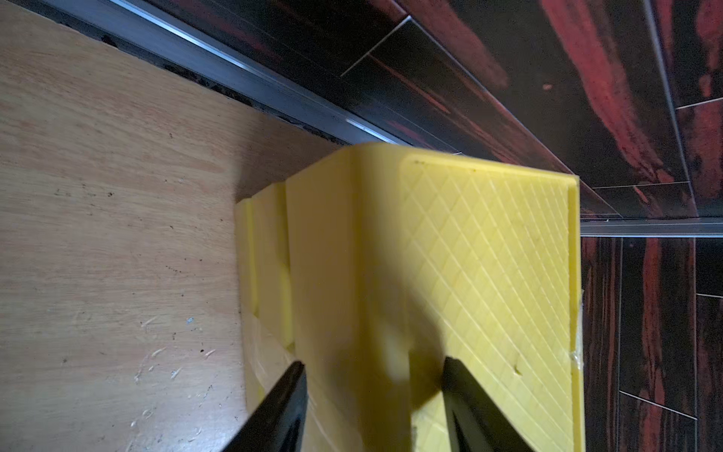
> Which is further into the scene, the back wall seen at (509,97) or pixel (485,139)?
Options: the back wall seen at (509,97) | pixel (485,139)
pixel (485,139)
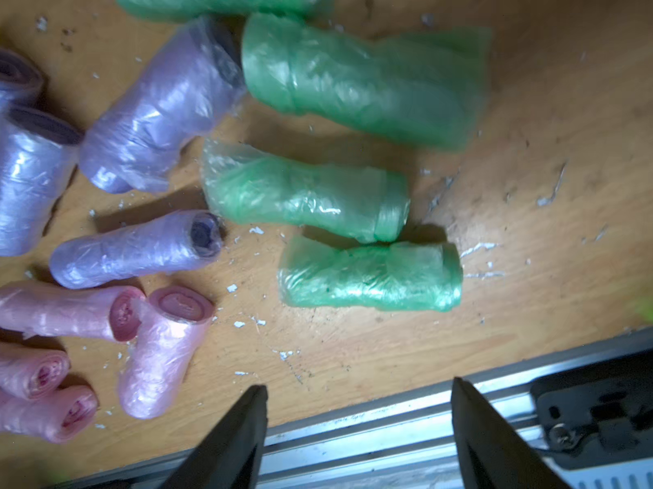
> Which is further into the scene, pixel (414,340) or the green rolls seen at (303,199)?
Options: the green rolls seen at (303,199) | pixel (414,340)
pixel (414,340)
